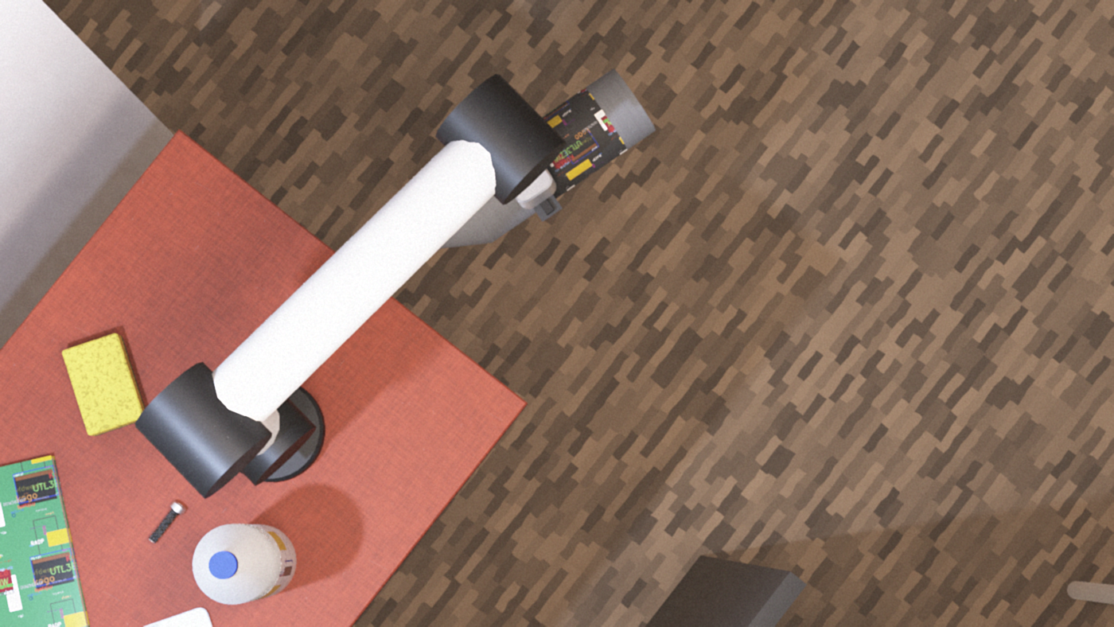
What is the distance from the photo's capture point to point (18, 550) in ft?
9.22

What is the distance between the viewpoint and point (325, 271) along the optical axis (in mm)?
2427

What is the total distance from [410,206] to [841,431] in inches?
57.62

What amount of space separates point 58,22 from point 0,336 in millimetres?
846

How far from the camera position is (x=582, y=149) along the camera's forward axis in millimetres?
2723

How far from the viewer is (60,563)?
280.8cm

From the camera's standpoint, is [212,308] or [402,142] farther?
[402,142]

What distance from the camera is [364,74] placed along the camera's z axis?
3.80m

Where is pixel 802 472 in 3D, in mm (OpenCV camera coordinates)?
(388, 251, 3738)

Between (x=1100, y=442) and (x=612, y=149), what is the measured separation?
134.2 centimetres

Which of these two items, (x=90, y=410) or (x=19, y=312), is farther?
(x=19, y=312)

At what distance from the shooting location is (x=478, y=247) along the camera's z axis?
377.2 cm

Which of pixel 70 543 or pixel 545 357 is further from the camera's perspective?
pixel 545 357

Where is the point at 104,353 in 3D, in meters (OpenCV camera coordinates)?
(-0.539, 0.048, 2.818)

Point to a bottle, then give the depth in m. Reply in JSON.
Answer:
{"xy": [243, 562], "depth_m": 2.548}

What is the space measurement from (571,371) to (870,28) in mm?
734

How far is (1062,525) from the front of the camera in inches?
146.84

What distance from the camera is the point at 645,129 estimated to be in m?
2.74
